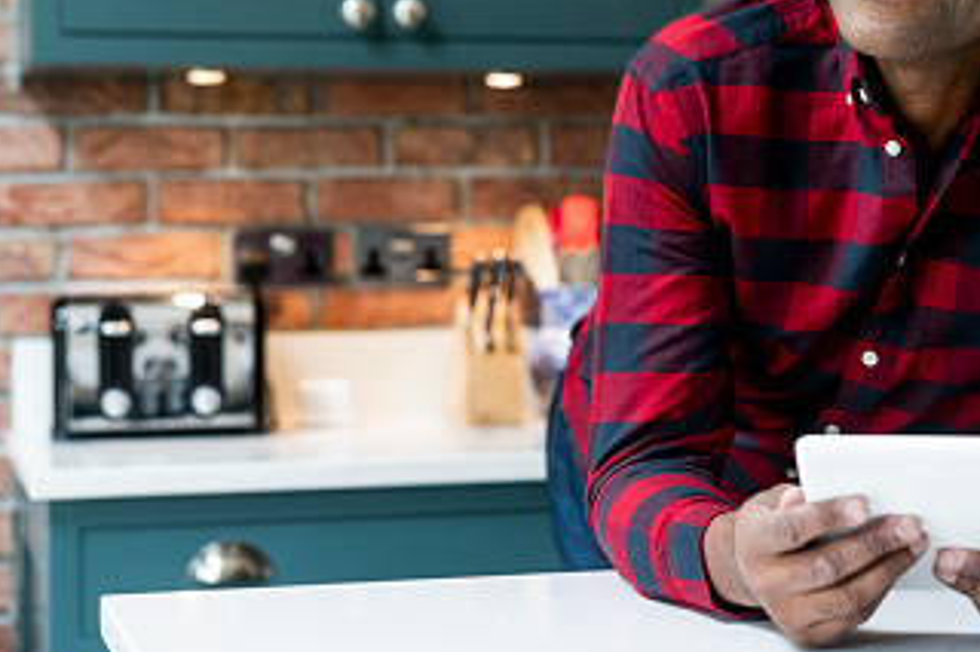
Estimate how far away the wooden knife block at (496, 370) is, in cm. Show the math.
Edges: (465, 314), (468, 424)
True span ≈ 16.0 cm
Apparent span = √((468 − 465)² + (424 − 314)²) = 110 px
Focal length ≈ 1940 px
Distance = focal length × true span ÷ apparent span = 1940 × 16.0 ÷ 110 = 282.2 cm
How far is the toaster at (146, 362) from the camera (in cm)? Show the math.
Edges: (54, 362), (264, 362)
True span ≈ 28.8 cm
Apparent span = 264 − 54 = 210 px
Distance = focal length × true span ÷ apparent span = 1940 × 28.8 ÷ 210 = 266.1 cm
